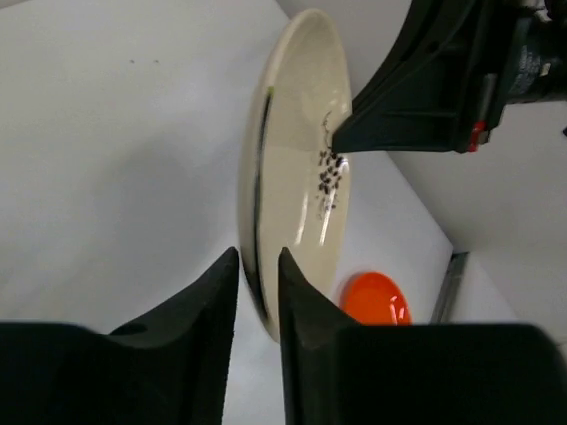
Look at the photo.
- If you stretched a string from the surface at 336,106 straight to the surface at 132,52, how long would it be? Round it. Spell it out.
- thirteen inches
- What's the depth of the surface at 394,81 in this frame? Round it. Spell it out.
- nine inches
- Say the depth of the surface at 172,173. Round it. Spell it out.
- seventeen inches
- So how far away from us is the surface at 132,52 in this picture? Round it. Spell it out.
- eighteen inches
- What's the z-distance of the surface at 352,7 from the camera? Round it. Spell it out.
- twenty-five inches
- So how far away from us is the surface at 336,106 in this picture? Round it. Spell it out.
- nine inches
